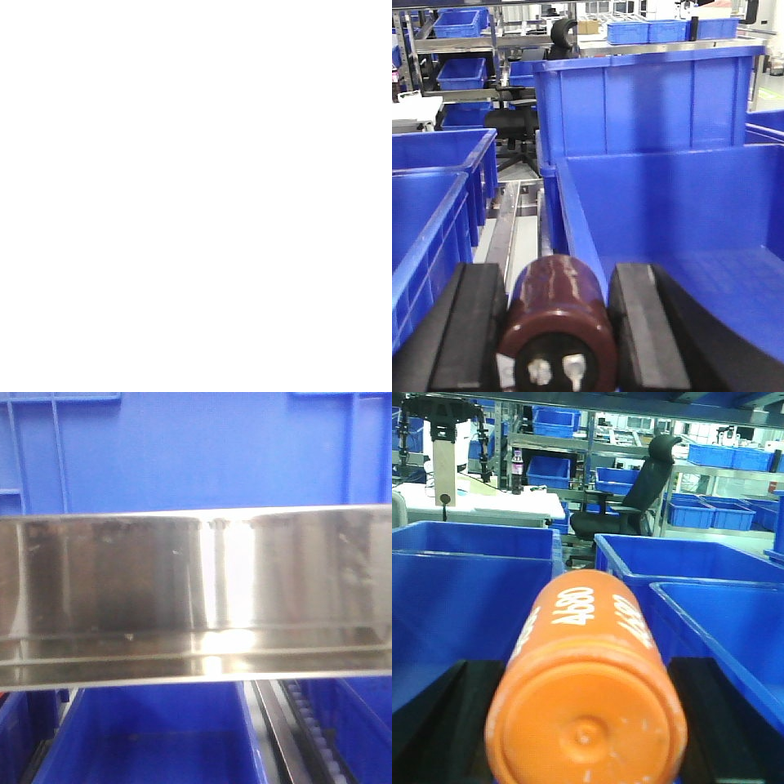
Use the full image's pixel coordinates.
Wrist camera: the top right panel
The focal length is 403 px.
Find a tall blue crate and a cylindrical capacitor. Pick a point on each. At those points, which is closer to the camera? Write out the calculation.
Tall blue crate: pixel (645, 98), depth ≈ 64.4 cm
Cylindrical capacitor: pixel (557, 317), depth ≈ 8.7 cm
Compare the depths: 8.7 < 64.4
Closer to the camera: cylindrical capacitor
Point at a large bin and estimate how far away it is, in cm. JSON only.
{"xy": [687, 237], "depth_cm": 62.1}
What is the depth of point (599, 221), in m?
0.620
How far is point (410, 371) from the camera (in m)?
0.073
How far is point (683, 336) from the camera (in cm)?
8.2
